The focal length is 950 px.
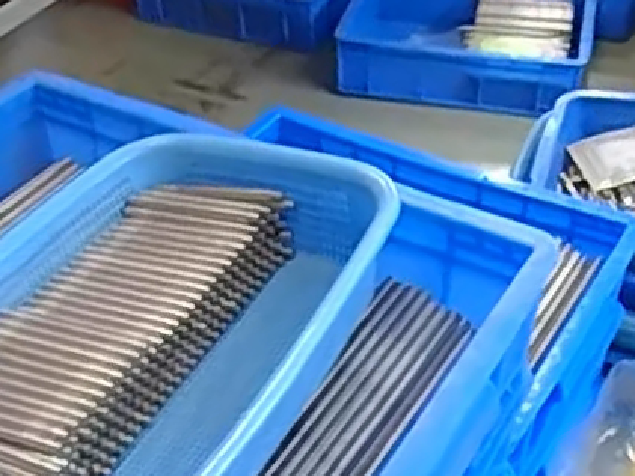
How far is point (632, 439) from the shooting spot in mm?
950

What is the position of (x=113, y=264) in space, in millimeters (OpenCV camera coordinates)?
(-124, 16, 572)

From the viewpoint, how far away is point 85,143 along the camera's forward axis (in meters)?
0.679

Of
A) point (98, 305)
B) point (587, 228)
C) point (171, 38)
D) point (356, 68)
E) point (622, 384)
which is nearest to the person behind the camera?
point (98, 305)

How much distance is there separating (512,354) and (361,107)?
3.560ft

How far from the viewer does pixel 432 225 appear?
54.5cm

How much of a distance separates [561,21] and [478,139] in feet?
0.884

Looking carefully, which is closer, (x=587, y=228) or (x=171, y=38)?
(x=587, y=228)

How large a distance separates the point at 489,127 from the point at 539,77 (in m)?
0.108

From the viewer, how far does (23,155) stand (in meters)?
0.682

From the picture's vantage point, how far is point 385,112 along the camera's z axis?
1604 millimetres

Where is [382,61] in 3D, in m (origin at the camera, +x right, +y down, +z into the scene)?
(0.104, -0.288, 1.566)

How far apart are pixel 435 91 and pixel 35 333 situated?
115.0 centimetres

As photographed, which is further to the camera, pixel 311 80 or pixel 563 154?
pixel 311 80

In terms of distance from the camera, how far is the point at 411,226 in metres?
0.546

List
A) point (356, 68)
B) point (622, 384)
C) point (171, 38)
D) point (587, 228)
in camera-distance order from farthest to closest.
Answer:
point (171, 38), point (356, 68), point (622, 384), point (587, 228)

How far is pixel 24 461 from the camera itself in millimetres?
440

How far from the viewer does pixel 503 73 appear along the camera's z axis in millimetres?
1540

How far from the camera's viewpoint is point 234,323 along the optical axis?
57.0 cm

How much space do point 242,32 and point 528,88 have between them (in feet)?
1.910

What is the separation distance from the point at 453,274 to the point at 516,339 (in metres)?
0.053

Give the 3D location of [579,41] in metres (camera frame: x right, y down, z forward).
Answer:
(0.416, -0.312, 1.552)
